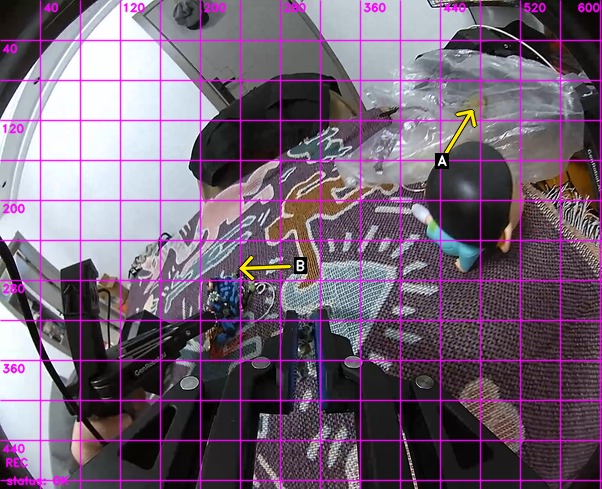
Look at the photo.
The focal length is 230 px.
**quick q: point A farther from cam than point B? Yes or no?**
No.

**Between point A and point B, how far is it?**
32.5 centimetres.

